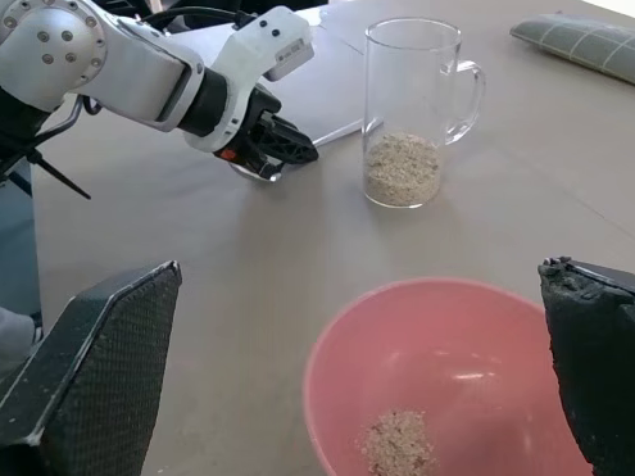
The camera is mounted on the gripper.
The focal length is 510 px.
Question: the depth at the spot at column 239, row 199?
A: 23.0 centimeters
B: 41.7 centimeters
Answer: B

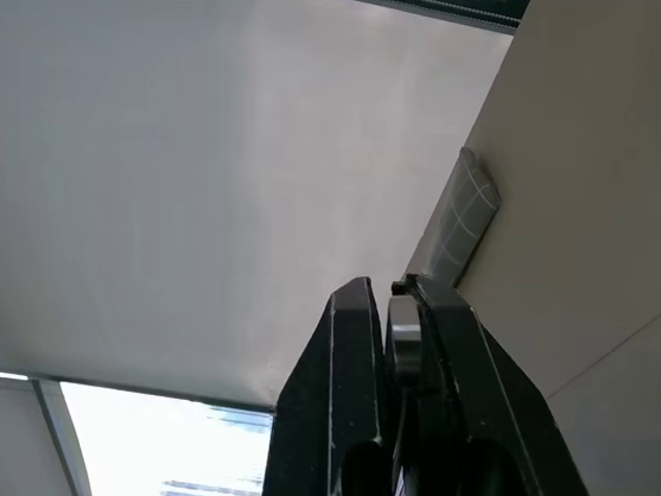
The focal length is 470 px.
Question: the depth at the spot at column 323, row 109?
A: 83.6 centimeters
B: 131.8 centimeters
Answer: A

